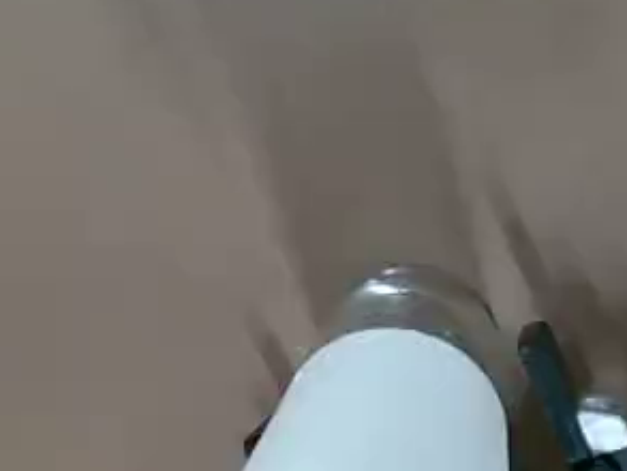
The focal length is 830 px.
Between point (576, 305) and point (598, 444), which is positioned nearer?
point (598, 444)

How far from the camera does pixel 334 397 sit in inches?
7.01

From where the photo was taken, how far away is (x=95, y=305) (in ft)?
0.966

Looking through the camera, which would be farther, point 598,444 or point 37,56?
point 37,56

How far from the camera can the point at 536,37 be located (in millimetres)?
246

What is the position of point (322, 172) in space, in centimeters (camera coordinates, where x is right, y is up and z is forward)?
(0.3, 2.0, 26.8)

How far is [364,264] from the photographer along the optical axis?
27.2cm

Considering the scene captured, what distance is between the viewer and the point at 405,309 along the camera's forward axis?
0.238 m

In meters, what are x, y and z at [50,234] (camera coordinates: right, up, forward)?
(-0.090, 0.000, 0.292)

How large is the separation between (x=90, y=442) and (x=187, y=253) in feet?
0.275

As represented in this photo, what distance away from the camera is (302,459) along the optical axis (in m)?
0.155

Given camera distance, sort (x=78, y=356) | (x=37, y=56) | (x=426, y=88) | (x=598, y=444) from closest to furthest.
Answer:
(x=598, y=444), (x=426, y=88), (x=37, y=56), (x=78, y=356)

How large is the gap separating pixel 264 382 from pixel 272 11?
123 mm

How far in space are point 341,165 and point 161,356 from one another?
0.308ft

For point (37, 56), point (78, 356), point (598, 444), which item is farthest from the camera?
point (78, 356)

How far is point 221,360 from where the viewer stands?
289mm

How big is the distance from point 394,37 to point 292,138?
45 millimetres

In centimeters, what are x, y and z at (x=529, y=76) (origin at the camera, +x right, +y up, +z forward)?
(6.5, 4.8, 24.9)

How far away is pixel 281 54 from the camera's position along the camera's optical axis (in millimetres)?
263

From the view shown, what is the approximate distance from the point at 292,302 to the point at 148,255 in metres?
0.052

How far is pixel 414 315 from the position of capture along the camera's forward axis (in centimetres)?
23.4

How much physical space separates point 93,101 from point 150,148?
24 mm
